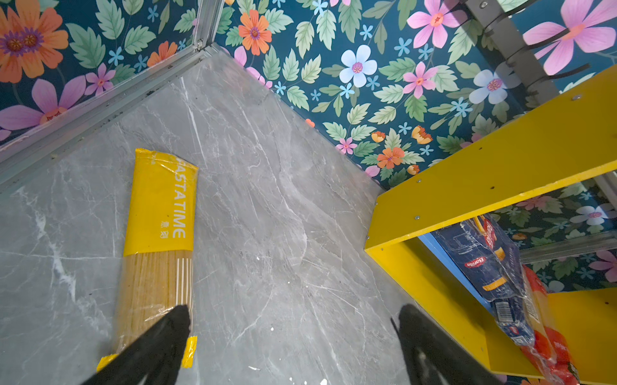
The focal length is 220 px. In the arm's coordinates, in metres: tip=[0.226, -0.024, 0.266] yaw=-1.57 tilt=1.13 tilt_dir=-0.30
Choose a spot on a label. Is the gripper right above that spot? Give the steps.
Label: at (161, 211)
Spot straight below the gripper: (184, 337)
Error right in the image ≈ -0.070 m
Error up in the image ≈ 0.135 m
Image right, in the arm's axes = (cos(yaw), sin(yaw)) = (cos(-1.57), sin(-1.57)) = (0.001, -1.000)
Image up, in the arm's axes = (-sin(yaw), cos(yaw)) = (1.000, 0.001)
Move = error right · image right + error up · image up = -0.070 · (0.001, -1.000) + 0.135 · (1.000, 0.001) = (0.135, 0.070) m
Goal = tip + move = (0.226, -0.024) + (0.135, 0.070) = (0.361, 0.046) m
Distance to move = √(0.135² + 0.070²) = 0.152 m
Lined up (within 0.02 m)? 0.152 ≥ 0.02, so no
